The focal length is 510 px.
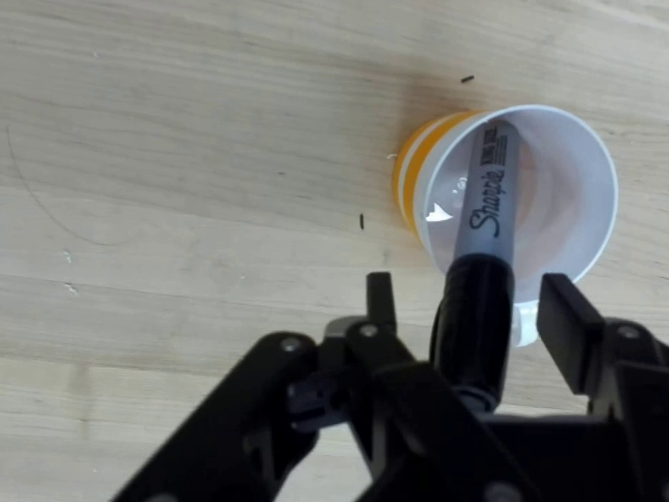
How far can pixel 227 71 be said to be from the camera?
9.30 inches

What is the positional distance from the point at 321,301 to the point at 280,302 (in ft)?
0.069

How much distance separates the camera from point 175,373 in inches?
10.69

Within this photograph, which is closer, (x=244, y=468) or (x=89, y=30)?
(x=244, y=468)

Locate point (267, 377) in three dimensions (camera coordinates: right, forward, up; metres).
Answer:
(-0.013, 0.105, -0.026)

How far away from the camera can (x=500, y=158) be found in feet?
0.639

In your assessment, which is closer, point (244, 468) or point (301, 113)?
point (244, 468)

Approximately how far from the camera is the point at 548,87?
0.812ft

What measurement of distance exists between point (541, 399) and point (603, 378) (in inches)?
7.60

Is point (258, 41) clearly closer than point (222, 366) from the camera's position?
Yes

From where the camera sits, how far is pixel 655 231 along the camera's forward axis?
0.271 meters

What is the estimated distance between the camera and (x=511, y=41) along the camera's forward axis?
24.1cm

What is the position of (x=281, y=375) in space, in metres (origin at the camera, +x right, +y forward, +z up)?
(-0.011, 0.107, -0.026)

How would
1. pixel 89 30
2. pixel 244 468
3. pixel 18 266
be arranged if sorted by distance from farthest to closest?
pixel 18 266 → pixel 89 30 → pixel 244 468

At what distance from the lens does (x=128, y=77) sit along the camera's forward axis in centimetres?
23.4

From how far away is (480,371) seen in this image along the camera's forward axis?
144 mm

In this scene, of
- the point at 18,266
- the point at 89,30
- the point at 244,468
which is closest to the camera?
the point at 244,468

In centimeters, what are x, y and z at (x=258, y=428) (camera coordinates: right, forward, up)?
(-1.4, 9.3, -3.2)

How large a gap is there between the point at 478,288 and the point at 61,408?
0.225 meters

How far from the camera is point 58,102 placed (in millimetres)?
235

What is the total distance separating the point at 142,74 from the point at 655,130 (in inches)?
10.03

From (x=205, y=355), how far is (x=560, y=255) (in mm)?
180

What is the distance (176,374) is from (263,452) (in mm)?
191
